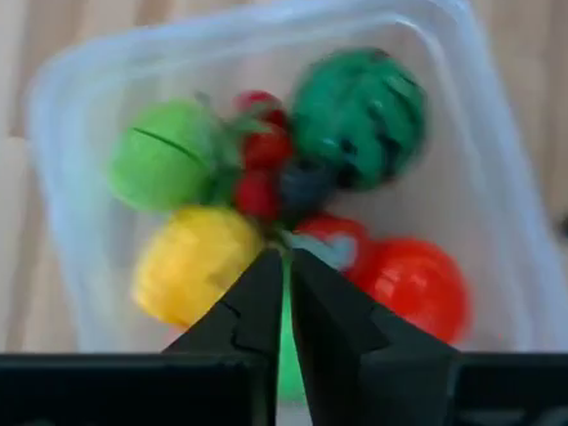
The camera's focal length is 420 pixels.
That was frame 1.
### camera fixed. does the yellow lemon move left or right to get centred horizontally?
right

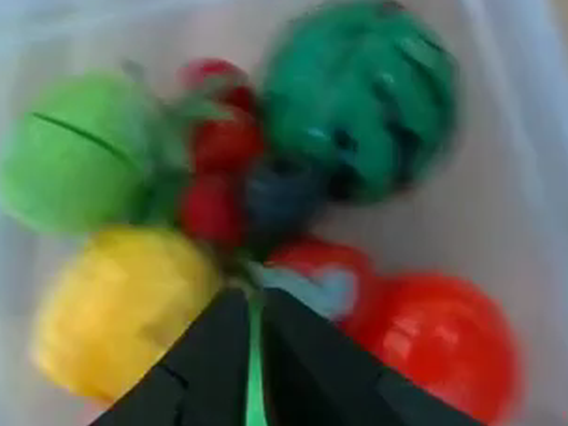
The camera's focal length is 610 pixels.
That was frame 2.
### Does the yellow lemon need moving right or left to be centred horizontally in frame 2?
right

